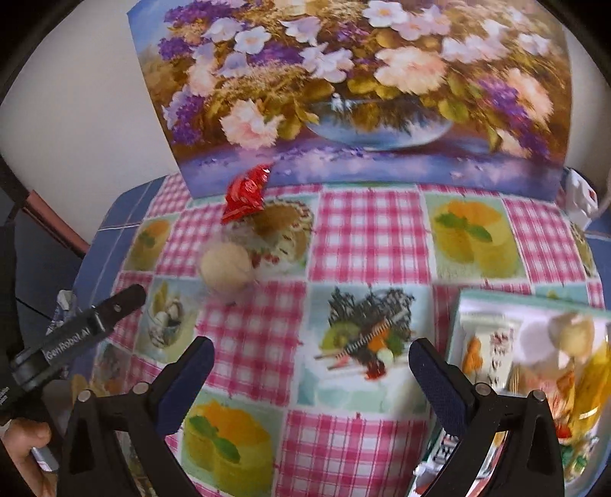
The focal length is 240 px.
Quick check: how far is the flower painting seen at column 354, row 95 from the snack box seen at column 492, row 301, in centimeters? 25.0
Quick check: how far is the spot at pixel column 341, row 458 from the spot at pixel column 485, row 374, in centimeters? 13.8
Quick check: how far is the spot at pixel column 211, row 236 from the spot at pixel column 264, row 173, in centimeters? 11.5
Quick check: how far is the spot at pixel column 259, row 273 from the spot at pixel column 118, row 263, in centimeters? 34.3
